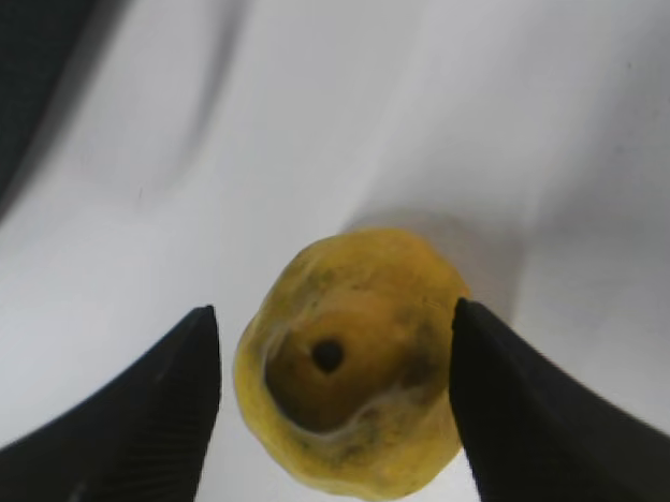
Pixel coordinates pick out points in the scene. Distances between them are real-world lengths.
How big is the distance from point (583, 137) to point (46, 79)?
0.22 m

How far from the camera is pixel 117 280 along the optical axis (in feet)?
0.78

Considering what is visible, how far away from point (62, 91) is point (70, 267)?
84 millimetres

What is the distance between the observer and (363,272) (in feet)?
0.39

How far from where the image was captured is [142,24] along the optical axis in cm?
23.0

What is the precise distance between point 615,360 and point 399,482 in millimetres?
81

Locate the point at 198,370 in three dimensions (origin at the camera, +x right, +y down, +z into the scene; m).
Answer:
(-0.027, 0.023, 0.104)

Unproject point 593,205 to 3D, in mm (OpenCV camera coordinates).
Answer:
(79, -14, 161)

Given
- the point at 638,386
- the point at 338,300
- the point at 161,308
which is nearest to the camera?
the point at 338,300

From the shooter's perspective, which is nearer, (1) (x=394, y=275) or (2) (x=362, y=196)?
(1) (x=394, y=275)

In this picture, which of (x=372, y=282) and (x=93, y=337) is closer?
(x=372, y=282)

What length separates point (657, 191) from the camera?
15.5cm

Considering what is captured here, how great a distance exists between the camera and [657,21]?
153 mm

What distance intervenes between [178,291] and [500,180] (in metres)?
0.14

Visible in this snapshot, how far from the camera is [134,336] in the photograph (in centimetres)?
23.3

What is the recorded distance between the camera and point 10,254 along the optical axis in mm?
266

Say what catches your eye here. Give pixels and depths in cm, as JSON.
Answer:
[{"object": "pear", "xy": [351, 369], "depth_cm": 9.9}]

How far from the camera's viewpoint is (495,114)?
172mm
